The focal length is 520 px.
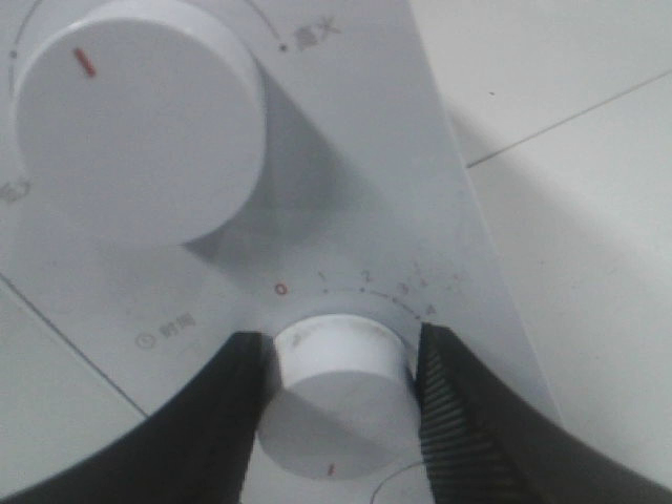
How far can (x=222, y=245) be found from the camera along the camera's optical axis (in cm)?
10.9

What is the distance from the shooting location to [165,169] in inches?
3.24

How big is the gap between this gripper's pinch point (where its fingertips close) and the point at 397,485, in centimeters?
5.7

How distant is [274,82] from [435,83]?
30mm

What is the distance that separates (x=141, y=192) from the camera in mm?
84

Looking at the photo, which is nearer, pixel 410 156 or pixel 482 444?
pixel 482 444

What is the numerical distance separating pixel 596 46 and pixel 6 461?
0.50 metres

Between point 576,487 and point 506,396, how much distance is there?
25 millimetres

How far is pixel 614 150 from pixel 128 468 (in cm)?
34.3

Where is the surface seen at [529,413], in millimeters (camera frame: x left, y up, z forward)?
(-30, -28, 82)

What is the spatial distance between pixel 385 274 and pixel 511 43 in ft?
1.67

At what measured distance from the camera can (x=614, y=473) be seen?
6.6 centimetres

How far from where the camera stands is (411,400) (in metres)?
0.11

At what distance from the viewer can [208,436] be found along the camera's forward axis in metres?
0.08

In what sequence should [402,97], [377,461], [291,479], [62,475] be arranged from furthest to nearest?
[291,479], [377,461], [402,97], [62,475]

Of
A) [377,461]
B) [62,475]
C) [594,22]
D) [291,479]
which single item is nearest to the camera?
[62,475]

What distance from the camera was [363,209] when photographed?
0.358 feet

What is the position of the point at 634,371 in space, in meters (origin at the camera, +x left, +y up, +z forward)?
(-0.119, -0.056, 0.212)

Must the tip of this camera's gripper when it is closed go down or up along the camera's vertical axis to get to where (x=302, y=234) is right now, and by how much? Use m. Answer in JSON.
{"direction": "up", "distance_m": 0.031}

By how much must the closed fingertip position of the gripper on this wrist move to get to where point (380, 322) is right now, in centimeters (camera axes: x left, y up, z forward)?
(-1.0, 1.0, 0.3)

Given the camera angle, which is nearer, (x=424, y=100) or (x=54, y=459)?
(x=424, y=100)

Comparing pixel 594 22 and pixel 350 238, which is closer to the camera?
pixel 350 238

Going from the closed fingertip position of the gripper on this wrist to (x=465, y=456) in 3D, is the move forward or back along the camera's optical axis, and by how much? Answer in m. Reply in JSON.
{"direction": "back", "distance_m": 0.034}

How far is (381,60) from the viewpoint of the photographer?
3.74 inches

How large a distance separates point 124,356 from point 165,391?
14 mm

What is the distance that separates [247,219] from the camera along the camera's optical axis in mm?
107

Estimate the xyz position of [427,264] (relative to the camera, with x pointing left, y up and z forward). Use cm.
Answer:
(-2.1, -0.7, 11.8)
